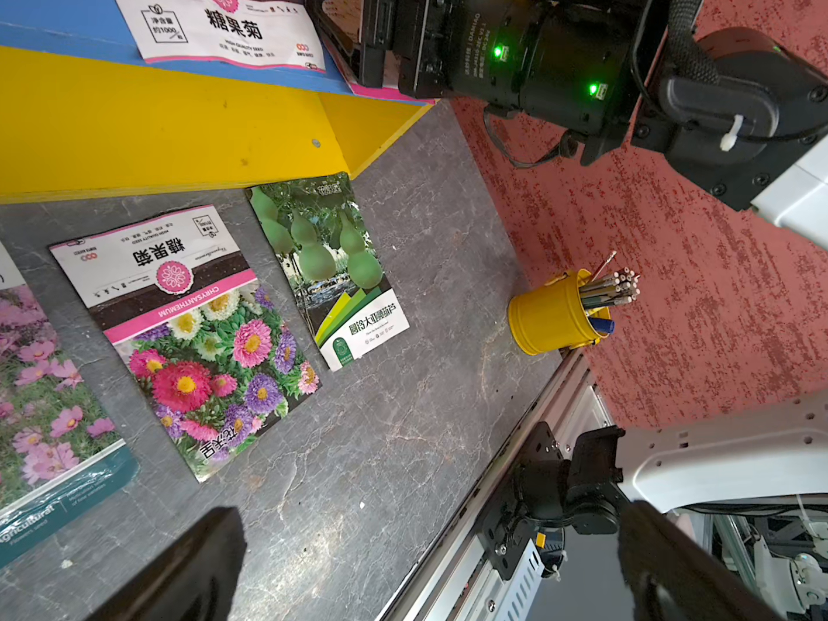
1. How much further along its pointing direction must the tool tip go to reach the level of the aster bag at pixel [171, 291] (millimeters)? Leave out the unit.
200
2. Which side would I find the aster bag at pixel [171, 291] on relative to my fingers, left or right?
left
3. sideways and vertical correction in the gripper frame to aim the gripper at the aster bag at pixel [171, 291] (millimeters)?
left 191, down 38
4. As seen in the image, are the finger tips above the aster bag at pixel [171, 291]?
no
